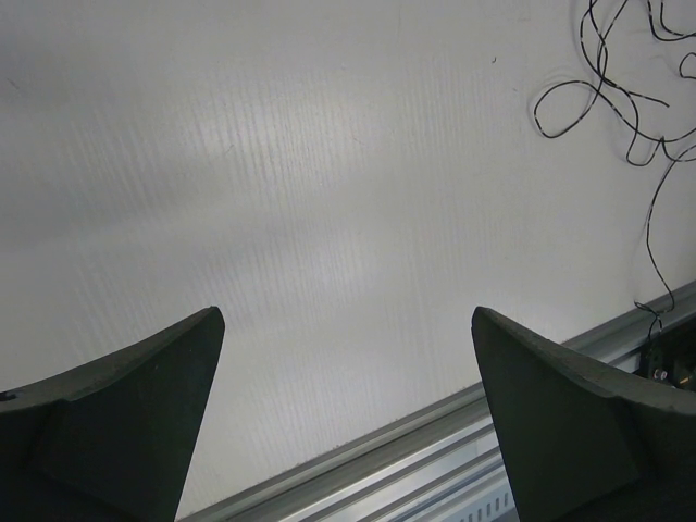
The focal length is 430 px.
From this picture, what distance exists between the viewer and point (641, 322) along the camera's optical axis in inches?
17.37

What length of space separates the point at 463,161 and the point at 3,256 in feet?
0.869

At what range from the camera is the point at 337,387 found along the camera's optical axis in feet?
0.980

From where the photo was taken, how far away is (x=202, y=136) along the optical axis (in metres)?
0.218

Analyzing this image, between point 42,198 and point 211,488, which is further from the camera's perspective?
point 211,488

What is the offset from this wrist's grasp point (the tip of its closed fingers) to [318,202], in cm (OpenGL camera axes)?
(-1.8, 5.6, -10.5)

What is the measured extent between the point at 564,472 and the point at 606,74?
33.8 cm

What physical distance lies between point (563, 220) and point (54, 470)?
14.36 inches

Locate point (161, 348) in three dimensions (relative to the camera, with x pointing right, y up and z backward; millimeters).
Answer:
(-46, -20, -104)

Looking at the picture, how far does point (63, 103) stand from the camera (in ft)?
0.624

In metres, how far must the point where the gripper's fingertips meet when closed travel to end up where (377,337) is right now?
0.157

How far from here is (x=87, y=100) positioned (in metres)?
0.194

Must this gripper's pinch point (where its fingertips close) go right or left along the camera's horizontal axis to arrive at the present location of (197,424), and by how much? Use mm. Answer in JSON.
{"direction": "left", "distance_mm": 44}

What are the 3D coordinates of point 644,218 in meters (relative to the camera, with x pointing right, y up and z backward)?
(0.272, 0.046, -0.392)

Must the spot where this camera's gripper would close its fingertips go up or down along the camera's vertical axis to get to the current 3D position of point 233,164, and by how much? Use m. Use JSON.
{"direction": "up", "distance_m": 0.072}

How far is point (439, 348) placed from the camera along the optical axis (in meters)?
0.330

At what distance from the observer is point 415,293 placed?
30.4 centimetres

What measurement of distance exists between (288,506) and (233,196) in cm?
22.6

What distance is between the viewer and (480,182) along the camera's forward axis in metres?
0.301

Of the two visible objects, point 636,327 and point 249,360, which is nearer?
point 249,360

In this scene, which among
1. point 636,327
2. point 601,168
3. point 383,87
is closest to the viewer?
point 383,87

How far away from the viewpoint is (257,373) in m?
0.269

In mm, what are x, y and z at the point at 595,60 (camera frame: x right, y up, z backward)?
(182, 154, -314)

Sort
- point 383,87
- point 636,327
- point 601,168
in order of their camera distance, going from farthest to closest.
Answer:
point 636,327, point 601,168, point 383,87

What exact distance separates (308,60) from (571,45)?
19.9 centimetres

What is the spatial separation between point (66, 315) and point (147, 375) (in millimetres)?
154

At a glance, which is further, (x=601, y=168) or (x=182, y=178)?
(x=601, y=168)
